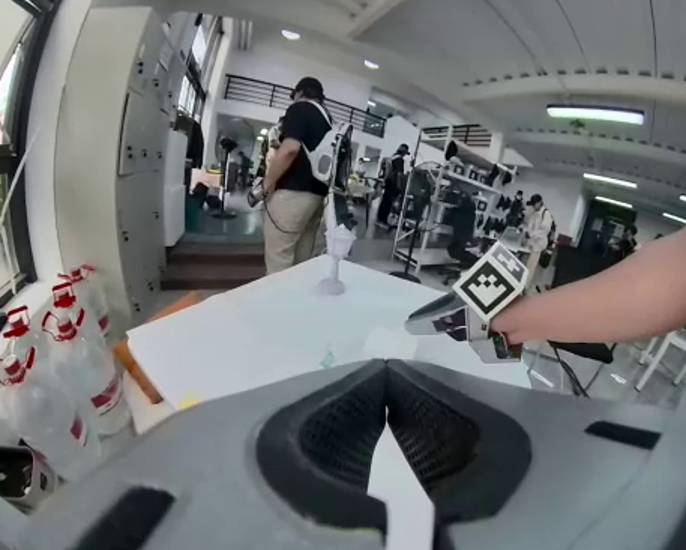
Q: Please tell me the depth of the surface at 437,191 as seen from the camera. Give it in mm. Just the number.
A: 2620
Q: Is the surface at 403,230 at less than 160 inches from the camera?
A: Yes.
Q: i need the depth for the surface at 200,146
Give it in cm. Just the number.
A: 305.8
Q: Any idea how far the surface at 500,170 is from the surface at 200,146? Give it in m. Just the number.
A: 4.894
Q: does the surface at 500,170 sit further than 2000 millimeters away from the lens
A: Yes.
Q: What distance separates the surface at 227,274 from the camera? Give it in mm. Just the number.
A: 2039
